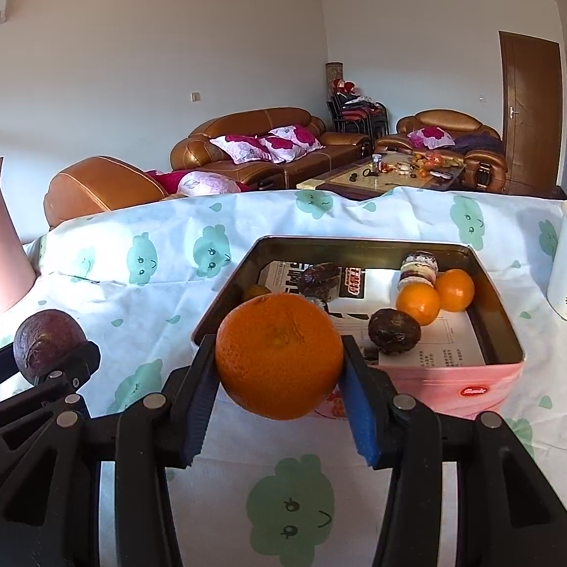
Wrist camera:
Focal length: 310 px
Tell me how far it is between the cloth at [213, 503] and the large orange at [279, 353]. In inches, please. A rough figure will do. Use a full sentence.
The direct distance between the cloth at [213, 503] and the large orange at [279, 353] works out to 4 inches.
Confirm or deny: the large orange at [279, 353] is wider than 3 inches. Reply YES or NO.
NO
closest to cam between the large orange at [279, 353] and the cloth at [213, 503]? Use a full sentence.
Checking the large orange at [279, 353] against the cloth at [213, 503], the one with less depth is the large orange.
